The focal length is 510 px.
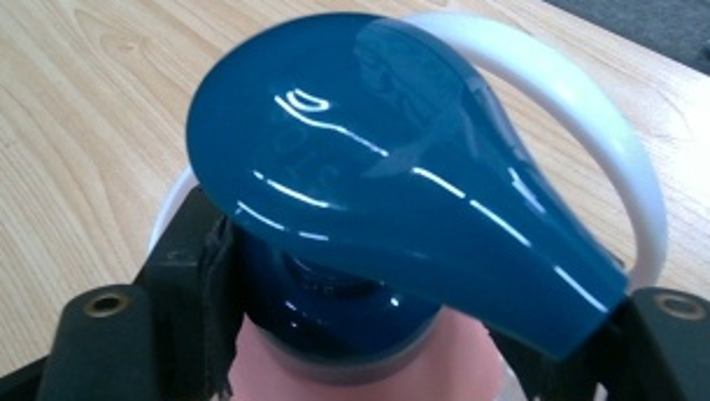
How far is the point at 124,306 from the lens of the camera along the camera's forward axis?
67 mm

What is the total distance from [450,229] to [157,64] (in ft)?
0.94

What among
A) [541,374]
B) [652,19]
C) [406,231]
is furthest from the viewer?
[652,19]

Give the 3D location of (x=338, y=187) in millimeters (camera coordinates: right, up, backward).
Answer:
(-2, 2, -59)

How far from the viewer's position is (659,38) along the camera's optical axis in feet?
3.86

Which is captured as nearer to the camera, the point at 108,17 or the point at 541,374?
the point at 541,374

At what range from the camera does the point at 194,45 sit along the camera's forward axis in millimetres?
307

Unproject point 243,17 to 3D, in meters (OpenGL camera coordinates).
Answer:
(-0.073, 0.119, -0.320)

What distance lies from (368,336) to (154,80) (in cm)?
25.8

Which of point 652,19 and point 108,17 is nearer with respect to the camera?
point 108,17

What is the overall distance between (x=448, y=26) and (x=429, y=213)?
0.138ft

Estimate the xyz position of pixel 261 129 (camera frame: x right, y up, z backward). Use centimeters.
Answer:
(-1.1, 0.9, -6.0)

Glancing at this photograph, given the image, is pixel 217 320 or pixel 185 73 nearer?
pixel 217 320

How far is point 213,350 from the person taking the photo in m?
0.08

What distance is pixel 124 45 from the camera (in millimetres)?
309

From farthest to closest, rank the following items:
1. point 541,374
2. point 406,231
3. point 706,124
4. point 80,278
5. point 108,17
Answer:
point 108,17 → point 706,124 → point 80,278 → point 541,374 → point 406,231

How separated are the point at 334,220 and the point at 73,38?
0.33m

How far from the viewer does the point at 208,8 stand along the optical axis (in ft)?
1.07

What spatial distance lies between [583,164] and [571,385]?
0.659 feet

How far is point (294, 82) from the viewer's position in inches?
2.40

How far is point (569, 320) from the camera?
0.214 feet

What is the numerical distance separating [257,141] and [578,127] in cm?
6.3

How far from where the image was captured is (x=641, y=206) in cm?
9.5
